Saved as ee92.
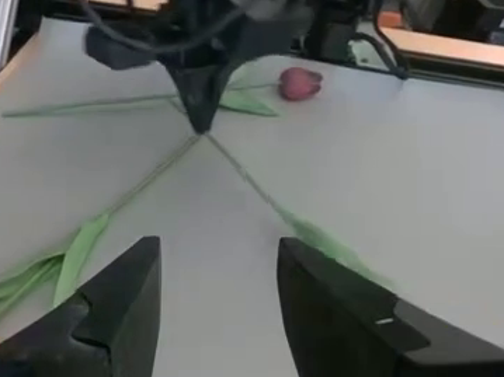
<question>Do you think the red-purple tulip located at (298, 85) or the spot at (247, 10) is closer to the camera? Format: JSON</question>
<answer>{"estimate": "spot at (247, 10)"}</answer>
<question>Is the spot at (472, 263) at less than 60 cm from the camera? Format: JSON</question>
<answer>{"estimate": true}</answer>
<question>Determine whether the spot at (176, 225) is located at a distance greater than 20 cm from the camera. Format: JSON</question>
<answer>{"estimate": true}</answer>
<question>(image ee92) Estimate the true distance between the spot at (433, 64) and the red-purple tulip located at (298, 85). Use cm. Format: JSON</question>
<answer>{"estimate_cm": 21}</answer>
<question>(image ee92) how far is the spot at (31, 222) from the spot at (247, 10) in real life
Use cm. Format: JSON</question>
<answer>{"estimate_cm": 21}</answer>
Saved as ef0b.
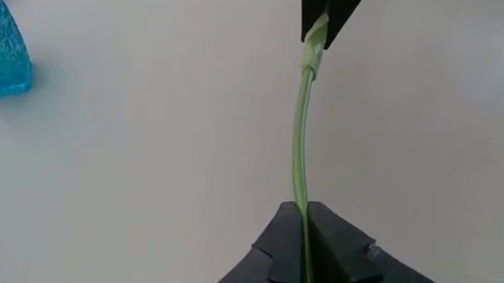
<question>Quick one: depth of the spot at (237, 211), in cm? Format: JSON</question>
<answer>{"estimate_cm": 26}</answer>
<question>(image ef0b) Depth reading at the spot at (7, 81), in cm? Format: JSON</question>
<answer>{"estimate_cm": 32}</answer>
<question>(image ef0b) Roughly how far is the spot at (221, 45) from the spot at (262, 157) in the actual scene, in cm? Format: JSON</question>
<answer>{"estimate_cm": 14}</answer>
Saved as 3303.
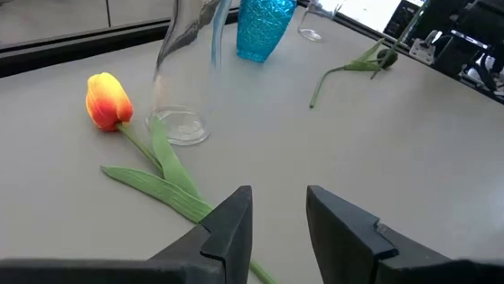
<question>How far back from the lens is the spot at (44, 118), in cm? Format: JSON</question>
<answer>{"estimate_cm": 23}</answer>
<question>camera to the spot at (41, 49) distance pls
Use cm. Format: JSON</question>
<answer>{"estimate_cm": 27}</answer>
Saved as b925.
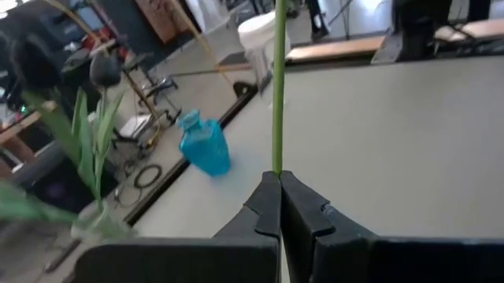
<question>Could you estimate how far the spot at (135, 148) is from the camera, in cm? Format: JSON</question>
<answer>{"estimate_cm": 276}</answer>
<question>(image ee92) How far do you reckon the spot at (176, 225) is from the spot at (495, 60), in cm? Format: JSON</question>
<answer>{"estimate_cm": 51}</answer>
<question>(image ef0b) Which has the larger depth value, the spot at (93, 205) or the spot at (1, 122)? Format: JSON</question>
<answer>{"estimate": "spot at (1, 122)"}</answer>
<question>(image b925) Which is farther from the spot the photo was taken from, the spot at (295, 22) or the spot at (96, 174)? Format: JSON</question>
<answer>{"estimate": "spot at (295, 22)"}</answer>
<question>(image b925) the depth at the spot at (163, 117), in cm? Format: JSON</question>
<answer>{"estimate_cm": 298}</answer>
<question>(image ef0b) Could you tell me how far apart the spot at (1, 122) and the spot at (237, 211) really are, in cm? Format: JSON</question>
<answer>{"estimate_cm": 23}</answer>
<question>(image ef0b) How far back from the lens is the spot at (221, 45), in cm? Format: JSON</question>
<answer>{"estimate_cm": 36}</answer>
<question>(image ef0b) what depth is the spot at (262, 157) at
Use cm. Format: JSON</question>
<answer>{"estimate_cm": 28}</answer>
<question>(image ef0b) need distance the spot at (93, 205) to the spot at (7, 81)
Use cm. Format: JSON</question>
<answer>{"estimate_cm": 15}</answer>
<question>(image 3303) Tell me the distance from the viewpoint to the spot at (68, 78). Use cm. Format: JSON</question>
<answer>{"estimate_cm": 27}</answer>
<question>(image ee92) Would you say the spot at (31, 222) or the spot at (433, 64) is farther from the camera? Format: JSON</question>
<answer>{"estimate": "spot at (433, 64)"}</answer>
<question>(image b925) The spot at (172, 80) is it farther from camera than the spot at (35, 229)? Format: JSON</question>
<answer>{"estimate": true}</answer>
